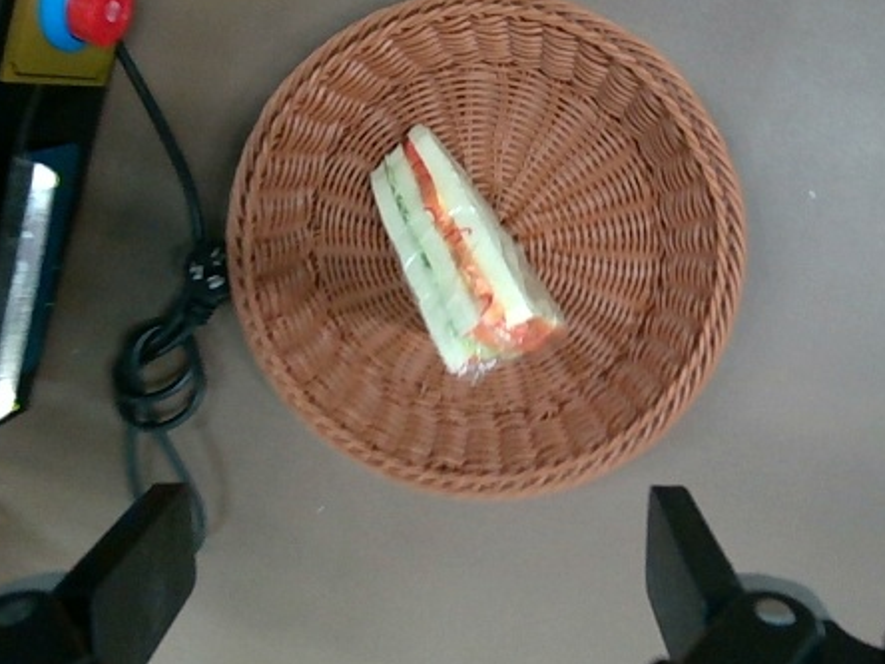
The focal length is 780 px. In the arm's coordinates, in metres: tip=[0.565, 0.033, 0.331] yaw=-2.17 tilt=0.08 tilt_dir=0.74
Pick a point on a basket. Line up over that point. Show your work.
Basket: at (638, 339)
Going straight down, the gripper lands at: (491, 290)
Error right in the image ≈ 0.084 m
Error up in the image ≈ -0.052 m
Image right, in the arm's axes = (cos(yaw), sin(yaw)) = (cos(-2.17), sin(-2.17)) = (-0.564, -0.826)
Image up, in the arm's axes = (-sin(yaw), cos(yaw)) = (0.826, -0.564)
Move = error right × image right + error up × image up = 0.084 × (-0.564, -0.826) + (-0.052) × (0.826, -0.564) = (-0.090, -0.040) m
Target = tip + move = (0.565, 0.033) + (-0.090, -0.040) = (0.475, -0.007) m
Distance to move = √((-0.090)² + (-0.040)²) = 0.098 m
Lined up to begin with (within 0.02 m)? 0.098 ≥ 0.02, so no
